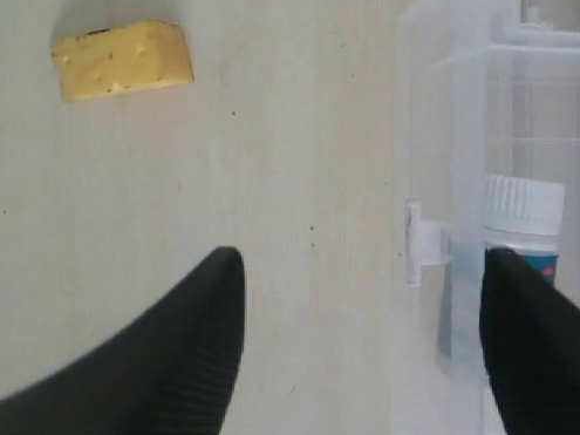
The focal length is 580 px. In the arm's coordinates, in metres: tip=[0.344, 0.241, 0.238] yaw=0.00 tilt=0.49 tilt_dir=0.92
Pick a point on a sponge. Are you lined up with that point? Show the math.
Sponge: pixel (142, 55)
Where the gripper would land: (240, 192)
Error right in the image ≈ -0.056 m
Error up in the image ≈ 0.075 m
Image right, in the arm's axes = (cos(yaw), sin(yaw)) = (cos(0.00), sin(0.00)) = (1.000, 0.000)
Image up, in the arm's axes = (-sin(yaw), cos(yaw)) = (0.000, 1.000)
Move = error right · image right + error up · image up = -0.056 · (1.000, 0.000) + 0.075 · (0.000, 1.000) = (-0.056, 0.075) m
Target = tip + move = (0.344, 0.241) + (-0.056, 0.075) = (0.288, 0.316) m
Length of the move = √((-0.056)² + 0.075²) = 0.094 m
Lined up (within 0.02 m)? 0.094 ≥ 0.02, so no
